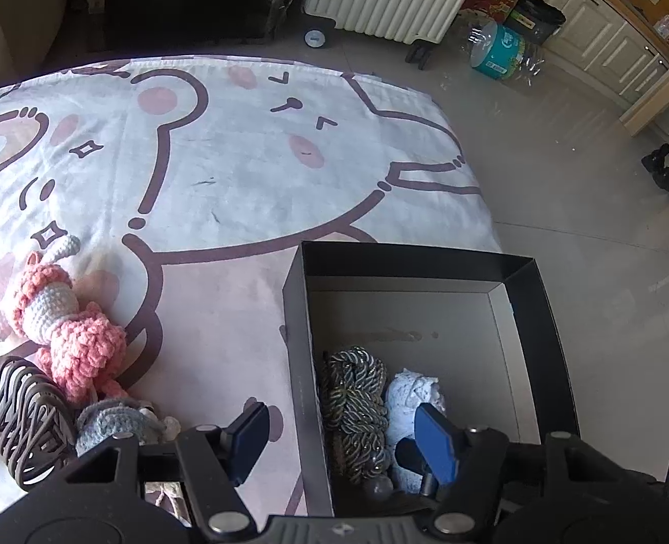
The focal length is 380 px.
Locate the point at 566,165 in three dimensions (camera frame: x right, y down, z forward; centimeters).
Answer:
(62.8, -31.3, 88.5)

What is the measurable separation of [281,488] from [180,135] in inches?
12.61

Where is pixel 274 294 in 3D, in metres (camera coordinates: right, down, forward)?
(-0.045, 0.016, 0.285)

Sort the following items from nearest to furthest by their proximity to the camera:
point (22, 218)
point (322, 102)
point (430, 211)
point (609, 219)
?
point (22, 218), point (430, 211), point (322, 102), point (609, 219)

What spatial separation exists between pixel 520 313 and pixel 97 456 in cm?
31.7

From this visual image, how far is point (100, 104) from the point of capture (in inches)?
13.02

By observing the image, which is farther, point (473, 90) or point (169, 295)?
point (473, 90)

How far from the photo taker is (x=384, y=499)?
206 mm

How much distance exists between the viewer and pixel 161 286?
0.862ft

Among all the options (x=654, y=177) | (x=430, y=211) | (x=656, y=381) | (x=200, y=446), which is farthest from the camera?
(x=654, y=177)

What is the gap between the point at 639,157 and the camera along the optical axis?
4.122 ft

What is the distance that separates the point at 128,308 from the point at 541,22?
140.3 cm

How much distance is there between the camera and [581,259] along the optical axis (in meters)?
0.715

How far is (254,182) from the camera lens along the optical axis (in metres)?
0.330

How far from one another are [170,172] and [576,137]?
1.217 meters

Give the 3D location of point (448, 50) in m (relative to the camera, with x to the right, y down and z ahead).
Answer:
(0.332, -0.674, 0.974)

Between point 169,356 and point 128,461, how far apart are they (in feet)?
0.593

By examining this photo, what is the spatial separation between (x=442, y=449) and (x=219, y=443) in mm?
64

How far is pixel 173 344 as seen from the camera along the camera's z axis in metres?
0.246

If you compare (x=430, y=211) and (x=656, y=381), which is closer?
(x=430, y=211)

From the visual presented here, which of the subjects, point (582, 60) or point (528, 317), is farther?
point (582, 60)

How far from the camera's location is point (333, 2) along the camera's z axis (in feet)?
2.298

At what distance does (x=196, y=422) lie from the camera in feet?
0.742
